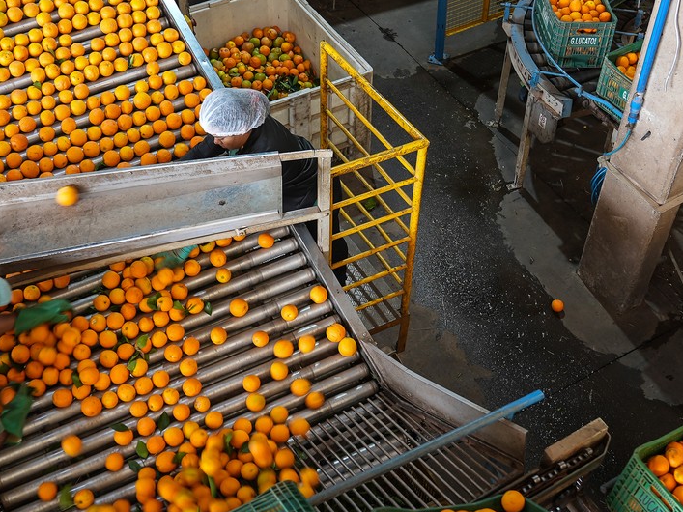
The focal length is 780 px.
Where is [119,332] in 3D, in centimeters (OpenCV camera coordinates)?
(-129, 45, 455)

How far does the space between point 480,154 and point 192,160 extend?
499 centimetres

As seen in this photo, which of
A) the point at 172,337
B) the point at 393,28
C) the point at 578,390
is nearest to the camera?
the point at 172,337

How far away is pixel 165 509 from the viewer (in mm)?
3985

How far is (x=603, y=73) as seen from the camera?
6.98m

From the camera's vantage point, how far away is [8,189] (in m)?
3.96

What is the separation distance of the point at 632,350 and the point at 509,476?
3563 mm

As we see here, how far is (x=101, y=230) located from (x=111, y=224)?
6cm

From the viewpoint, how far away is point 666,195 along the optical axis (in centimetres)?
641

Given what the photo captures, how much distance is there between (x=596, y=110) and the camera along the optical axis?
7227 mm

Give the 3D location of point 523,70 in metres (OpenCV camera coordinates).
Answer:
(1.77, -1.80, 7.56)

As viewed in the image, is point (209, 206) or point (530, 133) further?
point (530, 133)

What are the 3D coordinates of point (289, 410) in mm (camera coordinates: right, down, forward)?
(-301, 894, 4477)

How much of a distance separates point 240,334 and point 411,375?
3.47 feet

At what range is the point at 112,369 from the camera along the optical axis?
4383 millimetres

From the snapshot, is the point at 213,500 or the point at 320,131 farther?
the point at 320,131

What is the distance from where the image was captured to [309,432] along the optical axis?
4.37 meters

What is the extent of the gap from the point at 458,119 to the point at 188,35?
4.25 meters

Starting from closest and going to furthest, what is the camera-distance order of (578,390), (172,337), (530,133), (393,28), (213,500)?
(213,500)
(172,337)
(578,390)
(530,133)
(393,28)

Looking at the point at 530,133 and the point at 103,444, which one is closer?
the point at 103,444

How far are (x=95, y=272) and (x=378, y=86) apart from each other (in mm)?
5737

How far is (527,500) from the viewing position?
3.42 m

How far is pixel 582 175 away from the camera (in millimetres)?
8637
